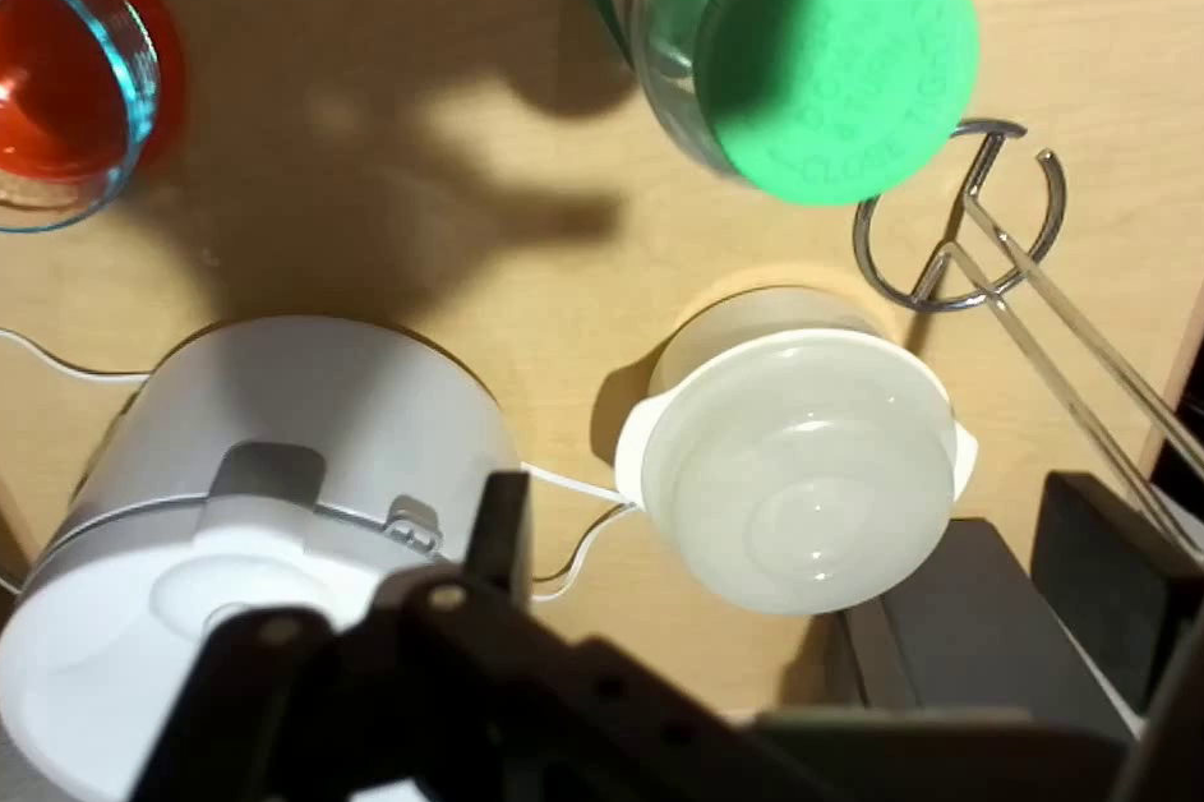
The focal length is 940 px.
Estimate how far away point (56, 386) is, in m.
0.642
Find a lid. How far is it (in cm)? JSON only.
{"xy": [799, 491], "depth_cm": 55.5}
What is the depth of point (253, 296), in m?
0.614
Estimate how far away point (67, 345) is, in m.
0.624
